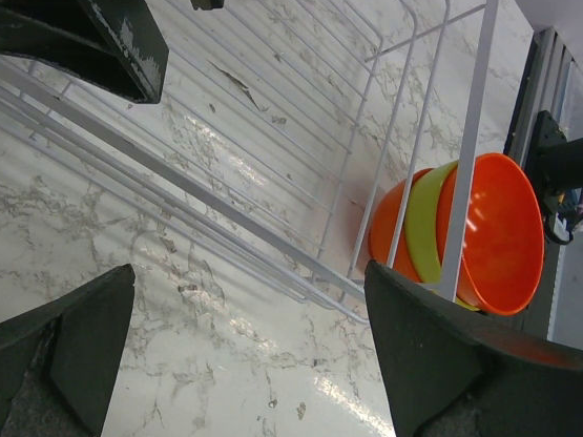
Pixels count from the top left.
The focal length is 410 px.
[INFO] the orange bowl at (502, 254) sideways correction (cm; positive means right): 19.5
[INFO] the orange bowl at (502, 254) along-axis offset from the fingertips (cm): 10.1
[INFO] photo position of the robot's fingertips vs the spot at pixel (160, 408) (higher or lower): higher
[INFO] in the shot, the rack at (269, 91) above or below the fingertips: above
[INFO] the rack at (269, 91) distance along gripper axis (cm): 20.7
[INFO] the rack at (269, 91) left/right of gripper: right
